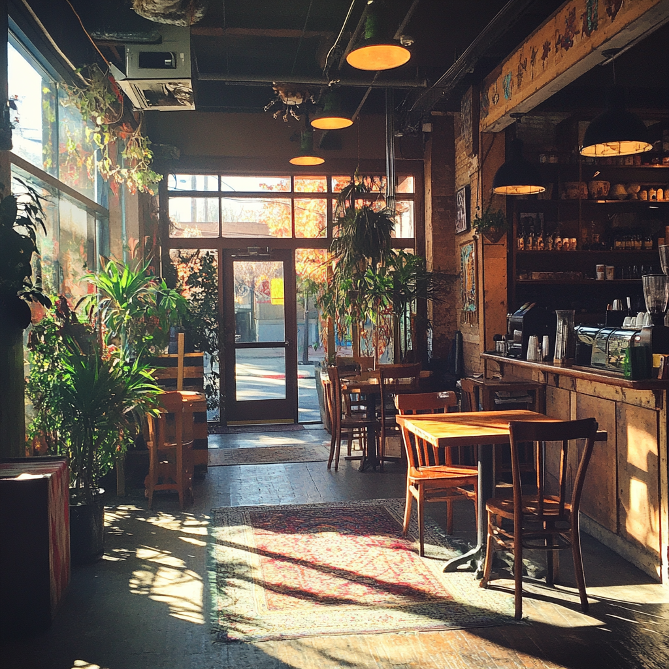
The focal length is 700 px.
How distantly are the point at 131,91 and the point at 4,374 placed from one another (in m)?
2.55

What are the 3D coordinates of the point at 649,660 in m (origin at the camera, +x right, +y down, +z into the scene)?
(1.28, 1.32, 2.83)

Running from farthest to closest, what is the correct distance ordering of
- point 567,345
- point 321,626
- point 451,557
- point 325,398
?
1. point 325,398
2. point 567,345
3. point 451,557
4. point 321,626

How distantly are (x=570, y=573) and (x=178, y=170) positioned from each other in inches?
260

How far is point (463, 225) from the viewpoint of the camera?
26.4 ft

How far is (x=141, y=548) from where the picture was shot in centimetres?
432

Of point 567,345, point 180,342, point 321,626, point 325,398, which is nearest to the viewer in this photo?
point 321,626

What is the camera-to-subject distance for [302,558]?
414 centimetres

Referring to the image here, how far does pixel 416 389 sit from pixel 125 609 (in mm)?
3628

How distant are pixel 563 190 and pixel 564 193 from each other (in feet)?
0.16

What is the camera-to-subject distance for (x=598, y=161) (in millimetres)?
7676

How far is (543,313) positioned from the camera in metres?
5.80

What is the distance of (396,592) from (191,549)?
54.7 inches

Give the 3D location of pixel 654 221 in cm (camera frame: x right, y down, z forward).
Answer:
(363, -128, 788)

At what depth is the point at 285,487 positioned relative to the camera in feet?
19.0

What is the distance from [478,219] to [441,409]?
6.73 ft

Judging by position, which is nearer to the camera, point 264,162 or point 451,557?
point 451,557

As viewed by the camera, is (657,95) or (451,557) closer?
(451,557)

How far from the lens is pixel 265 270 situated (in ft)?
29.2

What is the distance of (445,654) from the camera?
9.56ft

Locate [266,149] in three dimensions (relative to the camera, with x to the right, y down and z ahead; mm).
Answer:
(-837, -2292, 8609)

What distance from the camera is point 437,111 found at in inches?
323

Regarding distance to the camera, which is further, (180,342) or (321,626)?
(180,342)
